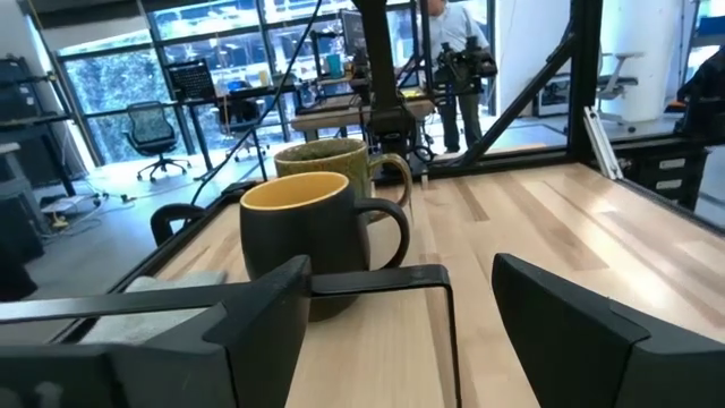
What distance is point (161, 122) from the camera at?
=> 448.2 centimeters
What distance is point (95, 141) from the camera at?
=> 474.8 centimeters
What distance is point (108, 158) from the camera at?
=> 485.2 centimeters
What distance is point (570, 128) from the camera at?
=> 73.9 centimeters
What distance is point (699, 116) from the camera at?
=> 72.7 centimeters
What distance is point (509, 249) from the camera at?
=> 47.0 centimeters
